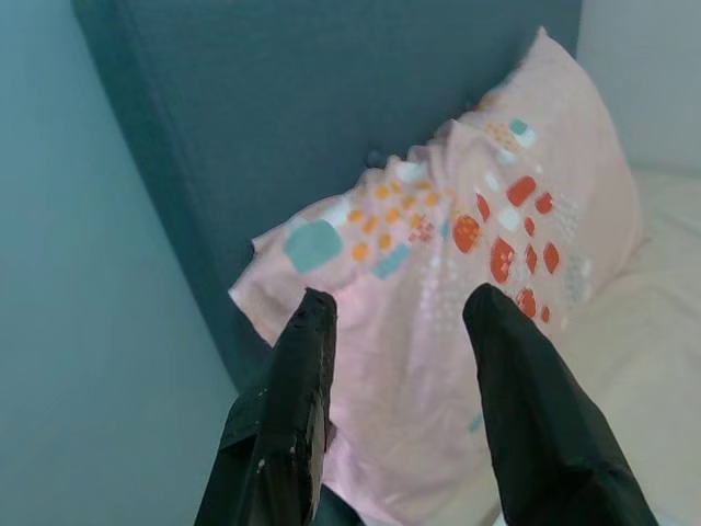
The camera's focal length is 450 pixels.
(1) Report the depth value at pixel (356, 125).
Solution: 48.9 centimetres
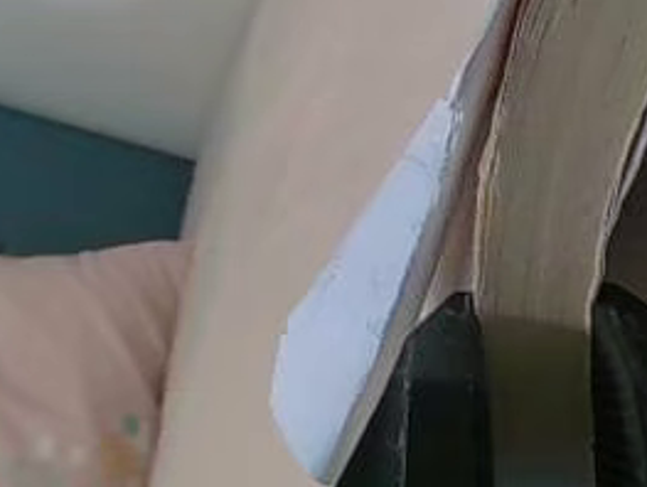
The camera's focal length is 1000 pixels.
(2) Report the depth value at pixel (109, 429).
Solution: 117.3 centimetres
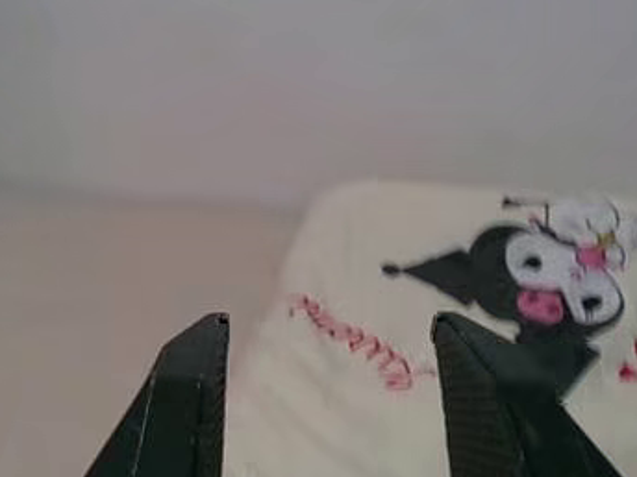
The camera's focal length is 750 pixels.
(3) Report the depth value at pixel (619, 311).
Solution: 66.7 centimetres
